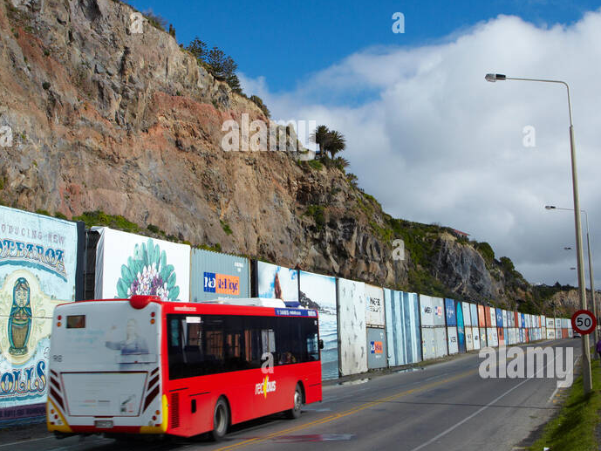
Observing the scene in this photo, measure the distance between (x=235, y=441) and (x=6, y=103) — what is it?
26341 millimetres

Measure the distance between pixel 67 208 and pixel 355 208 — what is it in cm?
3988

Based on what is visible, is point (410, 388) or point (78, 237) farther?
point (410, 388)

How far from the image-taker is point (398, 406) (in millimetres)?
24466

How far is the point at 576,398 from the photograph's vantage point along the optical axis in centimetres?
2502

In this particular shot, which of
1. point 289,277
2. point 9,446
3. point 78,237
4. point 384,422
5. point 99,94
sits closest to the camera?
point 9,446

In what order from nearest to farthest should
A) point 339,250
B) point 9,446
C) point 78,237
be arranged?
point 9,446 → point 78,237 → point 339,250

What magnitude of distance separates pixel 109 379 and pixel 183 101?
40.8m

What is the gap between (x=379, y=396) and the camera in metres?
28.5

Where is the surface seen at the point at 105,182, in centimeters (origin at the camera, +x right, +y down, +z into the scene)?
(-1140, -252, 4262)

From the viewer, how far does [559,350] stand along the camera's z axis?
3014 inches

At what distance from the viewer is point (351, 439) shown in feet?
54.5

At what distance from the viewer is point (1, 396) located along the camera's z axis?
19.8m

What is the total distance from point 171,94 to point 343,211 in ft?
80.4

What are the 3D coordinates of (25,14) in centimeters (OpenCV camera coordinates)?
(-1646, -1263, 4278)

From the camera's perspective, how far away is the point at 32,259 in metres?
21.2

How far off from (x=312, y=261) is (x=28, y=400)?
1837 inches

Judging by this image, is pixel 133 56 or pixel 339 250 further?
pixel 339 250

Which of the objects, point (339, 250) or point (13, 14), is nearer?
point (13, 14)

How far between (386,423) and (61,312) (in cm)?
905

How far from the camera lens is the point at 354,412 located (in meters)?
22.8

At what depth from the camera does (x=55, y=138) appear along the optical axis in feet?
131

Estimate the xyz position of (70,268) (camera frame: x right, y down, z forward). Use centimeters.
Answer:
(-720, 132, 2287)
